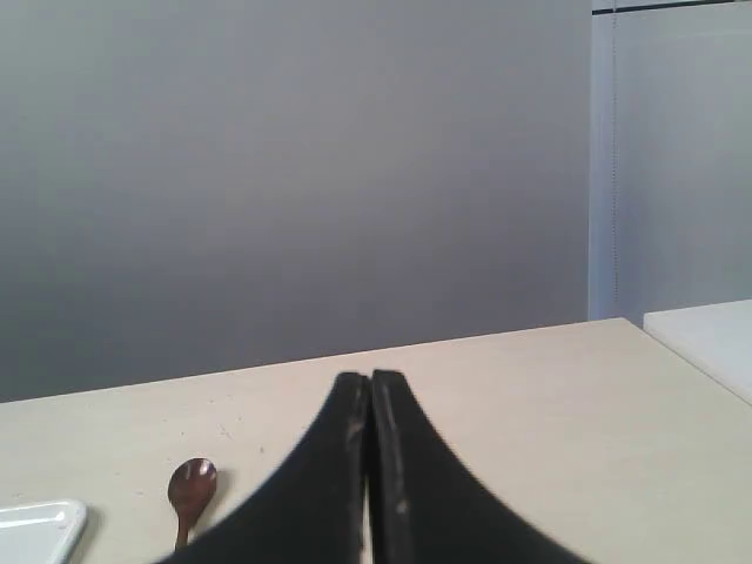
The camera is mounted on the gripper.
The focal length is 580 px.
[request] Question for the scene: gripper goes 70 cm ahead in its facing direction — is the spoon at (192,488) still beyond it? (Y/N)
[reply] N
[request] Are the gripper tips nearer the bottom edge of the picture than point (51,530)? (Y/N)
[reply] N
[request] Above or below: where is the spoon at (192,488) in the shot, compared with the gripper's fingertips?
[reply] below
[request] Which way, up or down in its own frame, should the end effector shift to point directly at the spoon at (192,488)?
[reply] down
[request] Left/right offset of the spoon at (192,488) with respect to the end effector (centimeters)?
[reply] 14.5 left
